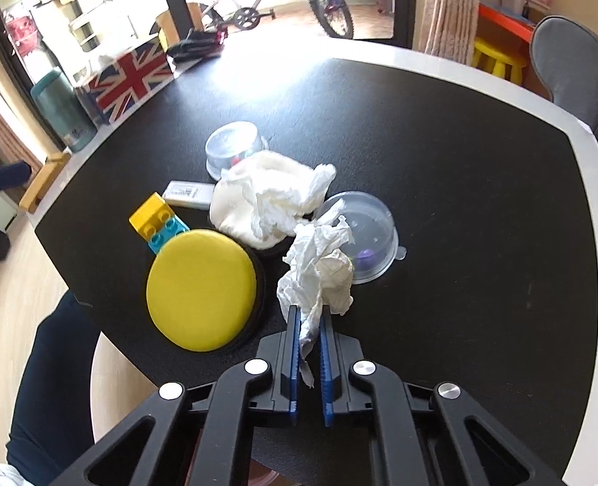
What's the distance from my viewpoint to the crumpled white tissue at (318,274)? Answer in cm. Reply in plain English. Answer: Measured from the camera, the crumpled white tissue at (318,274) is 11.3 cm away.
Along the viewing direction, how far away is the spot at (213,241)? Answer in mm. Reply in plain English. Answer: From where the picture was taken, the spot at (213,241) is about 156 mm away.
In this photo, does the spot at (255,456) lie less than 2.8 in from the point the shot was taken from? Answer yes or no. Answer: no
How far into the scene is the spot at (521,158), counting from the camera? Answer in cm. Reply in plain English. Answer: From the lens, the spot at (521,158) is about 20.4 cm away.
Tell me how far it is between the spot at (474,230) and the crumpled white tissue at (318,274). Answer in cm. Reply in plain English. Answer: The 3D distance between the spot at (474,230) and the crumpled white tissue at (318,274) comes to 13.8 cm.
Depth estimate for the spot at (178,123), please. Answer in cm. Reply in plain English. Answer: In camera coordinates, the spot at (178,123) has a depth of 30.4 cm.
